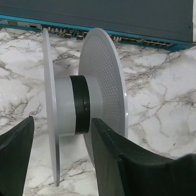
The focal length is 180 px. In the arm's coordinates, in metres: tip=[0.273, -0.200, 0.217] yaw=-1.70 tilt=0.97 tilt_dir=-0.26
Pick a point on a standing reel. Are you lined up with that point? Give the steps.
Standing reel: at (80, 102)
Spot straight below the gripper: (56, 120)
Error right in the picture ≈ 0.026 m
Error up in the picture ≈ 0.022 m
Picture right, in the arm's axes = (cos(yaw), sin(yaw)) = (cos(-1.70), sin(-1.70)) = (-0.129, -0.992)
Picture up, in the arm's axes = (-sin(yaw), cos(yaw)) = (0.992, -0.129)
Move = error right * picture right + error up * picture up = 0.026 * (-0.129, -0.992) + 0.022 * (0.992, -0.129) = (0.018, -0.029) m
Target = tip + move = (0.273, -0.200) + (0.018, -0.029) = (0.291, -0.229) m
Length of the move = sqrt(0.018^2 + (-0.029)^2) = 0.034 m
Lined up (within 0.02 m)? 0.034 >= 0.02, so no
